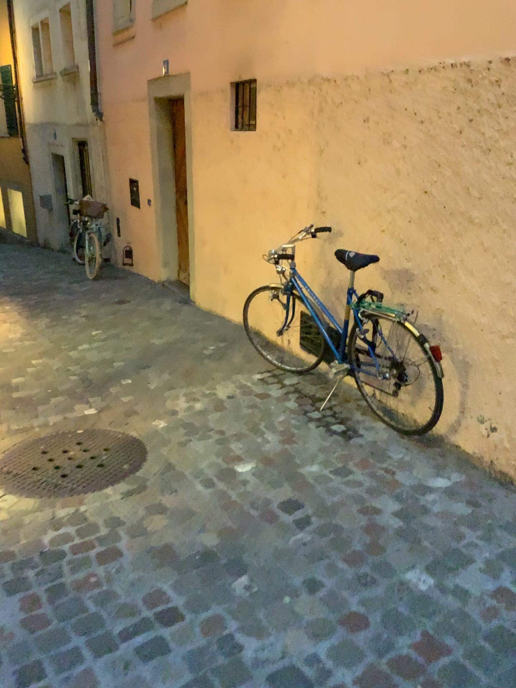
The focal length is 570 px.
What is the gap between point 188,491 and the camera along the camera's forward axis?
8.22 ft

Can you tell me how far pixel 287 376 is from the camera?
12.9 ft

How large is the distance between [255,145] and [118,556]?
10.8ft

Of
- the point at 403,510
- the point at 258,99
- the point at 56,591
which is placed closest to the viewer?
the point at 56,591

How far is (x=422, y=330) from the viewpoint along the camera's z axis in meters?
3.00

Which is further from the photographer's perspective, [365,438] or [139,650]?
[365,438]

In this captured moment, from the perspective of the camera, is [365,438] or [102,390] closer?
[365,438]

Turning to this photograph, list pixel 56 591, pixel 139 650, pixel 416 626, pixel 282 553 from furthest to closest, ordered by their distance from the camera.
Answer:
1. pixel 282 553
2. pixel 56 591
3. pixel 416 626
4. pixel 139 650

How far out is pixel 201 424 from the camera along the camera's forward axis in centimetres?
321

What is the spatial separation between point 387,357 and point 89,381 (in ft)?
6.61

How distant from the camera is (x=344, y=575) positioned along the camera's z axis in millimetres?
1963

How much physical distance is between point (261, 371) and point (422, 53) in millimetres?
2190

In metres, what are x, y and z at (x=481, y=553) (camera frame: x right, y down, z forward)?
(0.81, 0.79, 2.08)

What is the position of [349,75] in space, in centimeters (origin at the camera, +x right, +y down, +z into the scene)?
(53, -148, 326)

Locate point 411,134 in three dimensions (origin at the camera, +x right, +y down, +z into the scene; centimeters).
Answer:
(77, -100, 285)

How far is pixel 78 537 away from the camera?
215 cm

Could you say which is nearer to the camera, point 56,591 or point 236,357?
point 56,591

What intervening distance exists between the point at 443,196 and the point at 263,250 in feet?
6.50

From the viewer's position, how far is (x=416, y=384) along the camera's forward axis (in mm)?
3025

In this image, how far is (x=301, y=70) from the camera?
12.2 feet

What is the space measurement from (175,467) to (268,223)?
7.43ft

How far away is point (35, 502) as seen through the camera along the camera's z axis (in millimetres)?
2396

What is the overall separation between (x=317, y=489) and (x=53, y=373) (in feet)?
7.61
